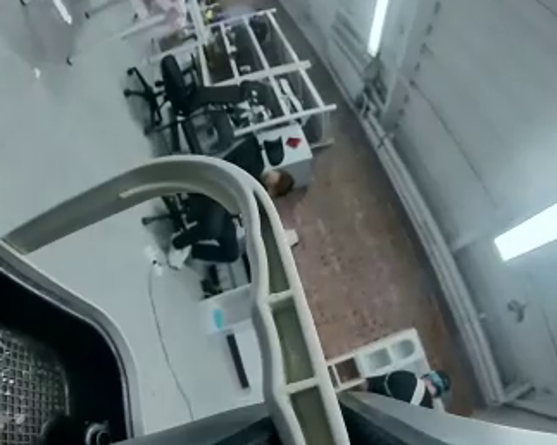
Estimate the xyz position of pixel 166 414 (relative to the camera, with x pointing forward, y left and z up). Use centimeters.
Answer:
(113.8, 64.3, -100.0)

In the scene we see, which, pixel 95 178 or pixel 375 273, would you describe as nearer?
pixel 95 178

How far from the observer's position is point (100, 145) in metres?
1.547

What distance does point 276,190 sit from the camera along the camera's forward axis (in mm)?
2207

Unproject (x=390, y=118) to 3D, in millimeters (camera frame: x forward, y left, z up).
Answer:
(3038, -1359, 1353)

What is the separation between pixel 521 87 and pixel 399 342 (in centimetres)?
234.2

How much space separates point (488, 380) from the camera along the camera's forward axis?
1.756 meters

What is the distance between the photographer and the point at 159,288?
1689 mm

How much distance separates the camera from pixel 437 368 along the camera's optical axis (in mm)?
2135

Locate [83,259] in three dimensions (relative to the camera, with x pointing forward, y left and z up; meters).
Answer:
(1.111, 0.930, -0.144)

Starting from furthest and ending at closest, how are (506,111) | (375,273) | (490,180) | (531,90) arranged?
(375,273), (490,180), (506,111), (531,90)

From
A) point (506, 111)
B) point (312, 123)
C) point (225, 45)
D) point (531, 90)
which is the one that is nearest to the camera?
point (531, 90)

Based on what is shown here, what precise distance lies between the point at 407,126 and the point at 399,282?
1.865 metres

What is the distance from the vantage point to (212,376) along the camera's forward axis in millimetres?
1875

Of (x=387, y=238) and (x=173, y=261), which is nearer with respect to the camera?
(x=173, y=261)

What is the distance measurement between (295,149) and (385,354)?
2.247m

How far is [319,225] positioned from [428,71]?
2.012m

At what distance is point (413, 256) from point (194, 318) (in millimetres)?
2350

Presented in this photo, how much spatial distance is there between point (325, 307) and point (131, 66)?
3.142 m

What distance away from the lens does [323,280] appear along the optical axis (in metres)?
2.721

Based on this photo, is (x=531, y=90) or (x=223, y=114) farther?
(x=223, y=114)

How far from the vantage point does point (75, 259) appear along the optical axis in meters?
1.056

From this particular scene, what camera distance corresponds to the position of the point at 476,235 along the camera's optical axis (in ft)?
6.446
